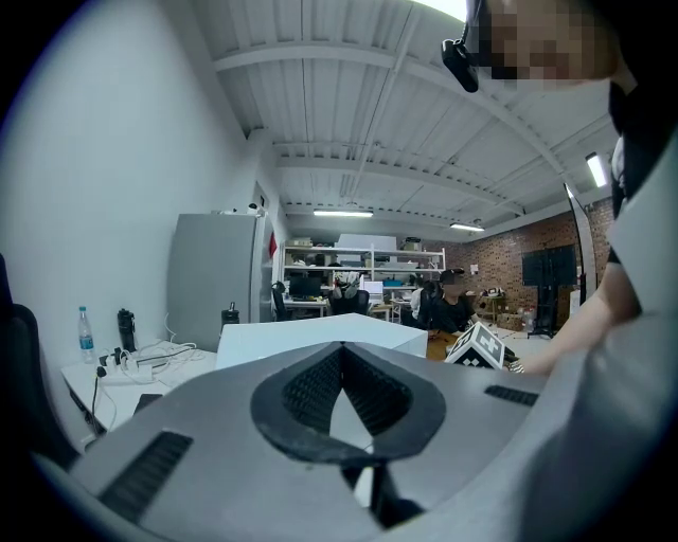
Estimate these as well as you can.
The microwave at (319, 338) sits 0.34 m from the camera.
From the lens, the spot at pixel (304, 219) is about 3.86 m away.
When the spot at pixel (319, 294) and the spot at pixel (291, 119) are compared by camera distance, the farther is the spot at pixel (319, 294).
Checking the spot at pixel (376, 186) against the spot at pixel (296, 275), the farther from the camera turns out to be the spot at pixel (296, 275).
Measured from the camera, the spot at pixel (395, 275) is 4.22 m away.
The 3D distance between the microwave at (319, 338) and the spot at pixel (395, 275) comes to 4.19 m.
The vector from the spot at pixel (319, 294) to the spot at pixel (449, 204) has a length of 3.53 m.
